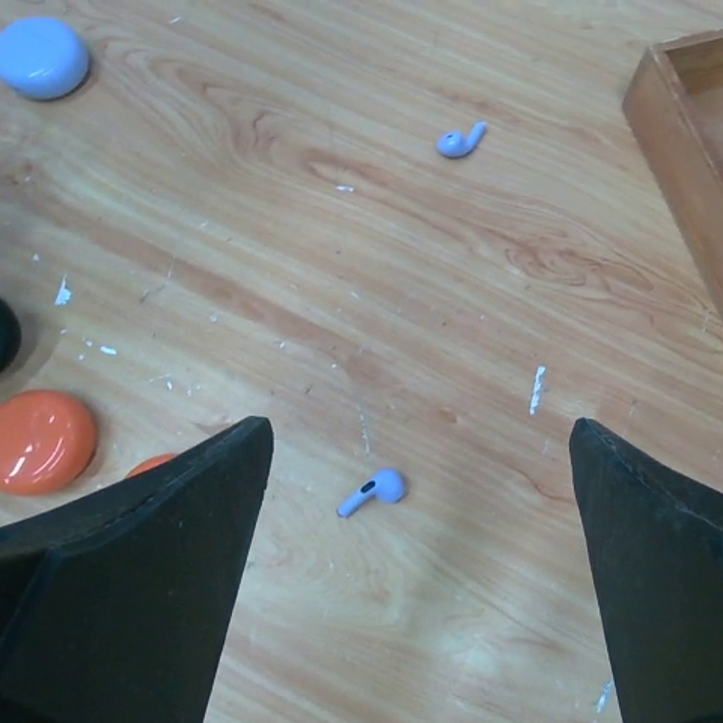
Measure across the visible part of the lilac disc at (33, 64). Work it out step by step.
True size ~ 4.8 cm
Opposite edges: (12, 86), (70, 27)
Size in pixels = sqrt((70 - 12)**2 + (86 - 27)**2) = 83 px
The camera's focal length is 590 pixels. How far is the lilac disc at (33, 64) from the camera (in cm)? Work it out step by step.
Distance from the camera = focal length * true size / size in pixels = 590 * 4.8 / 83 = 34.1 cm
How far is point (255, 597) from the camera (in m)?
0.265
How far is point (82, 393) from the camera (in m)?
0.290
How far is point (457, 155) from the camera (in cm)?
34.0
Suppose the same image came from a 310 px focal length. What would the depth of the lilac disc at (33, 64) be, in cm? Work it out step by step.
Distance from the camera = focal length * true size / size in pixels = 310 * 4.8 / 83 = 17.9 cm
